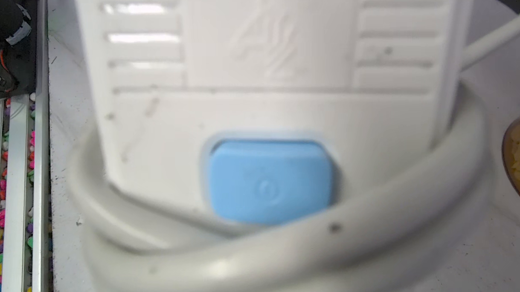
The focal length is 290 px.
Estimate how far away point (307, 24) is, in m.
0.045
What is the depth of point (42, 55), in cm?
39.3
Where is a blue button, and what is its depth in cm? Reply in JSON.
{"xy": [268, 178], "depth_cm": 5.0}
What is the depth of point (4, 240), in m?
0.314
